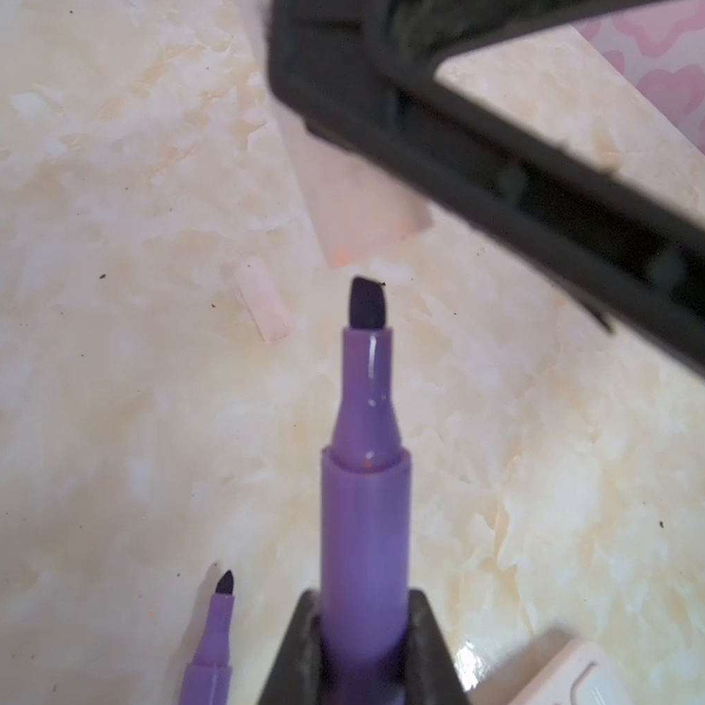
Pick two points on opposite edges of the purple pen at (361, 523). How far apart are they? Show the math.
Real size ≈ 1.3 cm
Edges: (322, 523), (409, 523)
Size in the image = 409 - 322 = 87 px
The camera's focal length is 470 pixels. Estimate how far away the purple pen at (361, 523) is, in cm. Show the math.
Depth = focal length * real size / size in the image = 470 * 1.3 / 87 = 7.0 cm
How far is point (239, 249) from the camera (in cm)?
22.8
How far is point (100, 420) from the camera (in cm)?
17.8
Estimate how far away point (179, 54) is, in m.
0.268
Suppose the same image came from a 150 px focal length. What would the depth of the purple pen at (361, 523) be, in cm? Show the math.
Depth = focal length * real size / size in the image = 150 * 1.3 / 87 = 2.2 cm
